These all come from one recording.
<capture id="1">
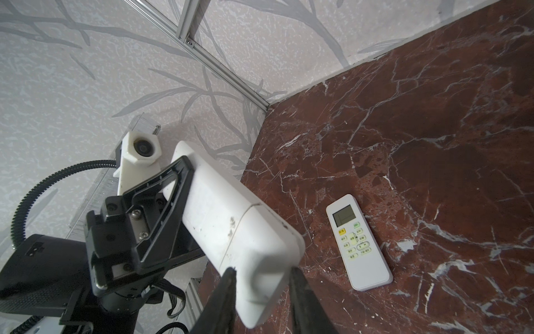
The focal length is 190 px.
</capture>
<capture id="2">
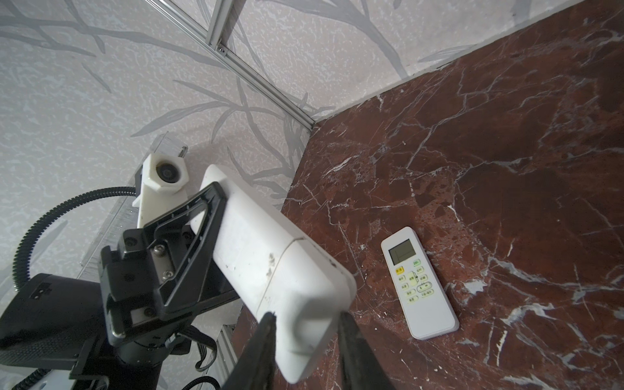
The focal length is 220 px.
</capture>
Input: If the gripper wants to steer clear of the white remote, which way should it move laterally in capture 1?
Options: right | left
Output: left
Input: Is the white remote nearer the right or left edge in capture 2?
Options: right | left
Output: right
